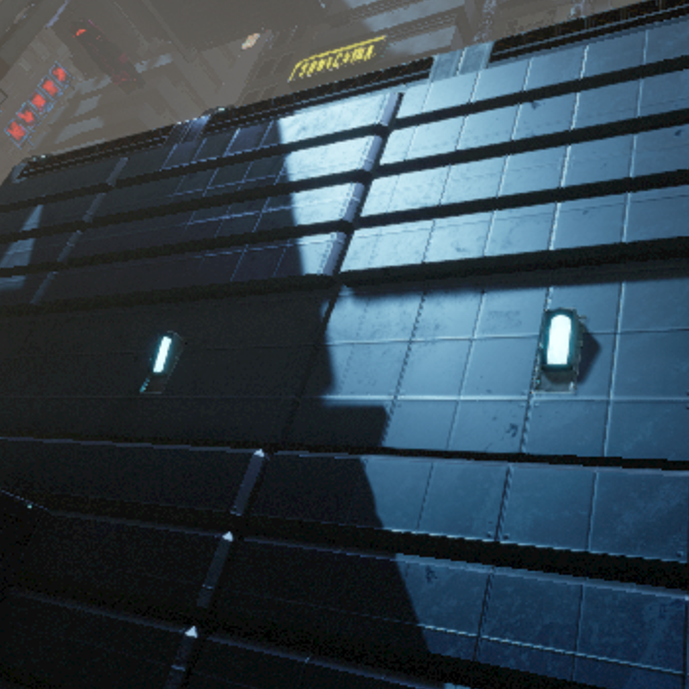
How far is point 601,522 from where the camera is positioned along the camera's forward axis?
183 inches

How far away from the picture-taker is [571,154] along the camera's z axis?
283 inches

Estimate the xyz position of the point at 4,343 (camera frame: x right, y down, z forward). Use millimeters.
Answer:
(-5632, 52, 11672)

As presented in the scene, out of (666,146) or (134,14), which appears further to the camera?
(134,14)

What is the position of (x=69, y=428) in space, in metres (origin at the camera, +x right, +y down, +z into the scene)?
(-3.73, 1.21, 9.33)

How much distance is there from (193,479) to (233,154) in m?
6.07

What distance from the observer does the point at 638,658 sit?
3999 mm

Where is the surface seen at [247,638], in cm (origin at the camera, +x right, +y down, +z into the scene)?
(-87, 273, 581)

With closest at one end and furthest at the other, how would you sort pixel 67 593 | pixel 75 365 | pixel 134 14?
pixel 67 593, pixel 75 365, pixel 134 14

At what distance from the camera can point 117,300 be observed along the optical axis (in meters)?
10.4

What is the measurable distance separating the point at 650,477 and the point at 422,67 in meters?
8.54

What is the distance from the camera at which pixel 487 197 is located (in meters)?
7.47

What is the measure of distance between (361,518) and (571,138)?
510 cm

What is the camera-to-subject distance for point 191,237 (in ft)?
33.6

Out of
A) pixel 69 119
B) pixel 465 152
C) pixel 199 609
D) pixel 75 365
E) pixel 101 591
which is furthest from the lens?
pixel 69 119

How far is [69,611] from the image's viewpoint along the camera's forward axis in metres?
7.02

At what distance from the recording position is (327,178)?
30.9ft

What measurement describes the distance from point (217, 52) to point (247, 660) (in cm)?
5612

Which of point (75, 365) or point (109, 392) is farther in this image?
point (75, 365)

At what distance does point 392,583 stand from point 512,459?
5.27ft

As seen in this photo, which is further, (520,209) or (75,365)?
(75,365)

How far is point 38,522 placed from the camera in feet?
26.2

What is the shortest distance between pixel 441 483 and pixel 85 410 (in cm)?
585
